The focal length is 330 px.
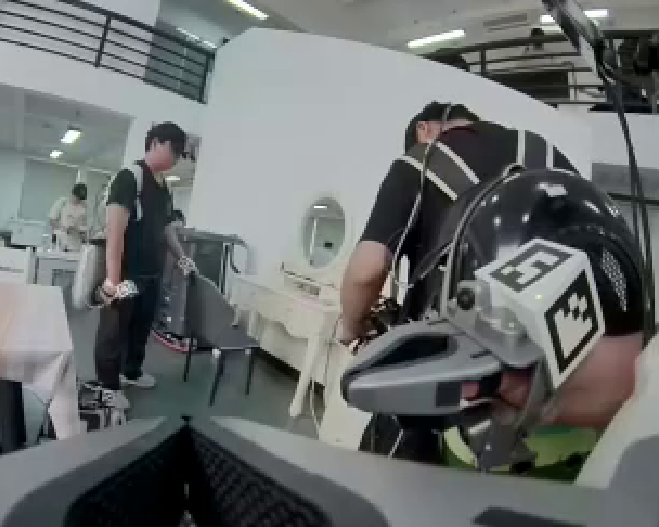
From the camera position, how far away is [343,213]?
2680mm

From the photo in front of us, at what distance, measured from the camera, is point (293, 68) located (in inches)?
123.60

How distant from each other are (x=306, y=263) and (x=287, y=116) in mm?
1540

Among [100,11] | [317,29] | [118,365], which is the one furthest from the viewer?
[317,29]

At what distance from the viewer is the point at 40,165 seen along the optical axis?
16.005 feet

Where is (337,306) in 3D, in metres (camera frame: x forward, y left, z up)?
(2.345, -0.057, -0.298)

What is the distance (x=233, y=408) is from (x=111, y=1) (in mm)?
4885

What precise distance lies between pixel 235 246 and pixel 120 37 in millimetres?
3151

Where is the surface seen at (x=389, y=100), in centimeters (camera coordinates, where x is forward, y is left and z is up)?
(261.1, -53.7, 127.3)

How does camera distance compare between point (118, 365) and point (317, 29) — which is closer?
point (118, 365)

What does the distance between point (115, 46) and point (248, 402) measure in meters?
4.309

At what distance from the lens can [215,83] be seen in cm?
383.6

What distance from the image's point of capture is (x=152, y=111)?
11.155 feet

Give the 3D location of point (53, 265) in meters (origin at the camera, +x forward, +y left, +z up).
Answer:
(2.678, 2.942, -0.036)

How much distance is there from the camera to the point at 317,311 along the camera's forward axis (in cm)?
216.5

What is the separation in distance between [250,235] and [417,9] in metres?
5.852

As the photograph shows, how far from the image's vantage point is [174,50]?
3649mm

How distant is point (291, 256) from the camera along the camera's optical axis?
9.389 feet

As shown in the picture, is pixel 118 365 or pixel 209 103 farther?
pixel 209 103

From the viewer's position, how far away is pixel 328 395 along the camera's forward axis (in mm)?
2420

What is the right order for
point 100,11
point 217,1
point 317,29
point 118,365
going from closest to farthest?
point 118,365, point 100,11, point 217,1, point 317,29

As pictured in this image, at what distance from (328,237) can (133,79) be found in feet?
10.036

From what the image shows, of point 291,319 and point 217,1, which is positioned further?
point 217,1
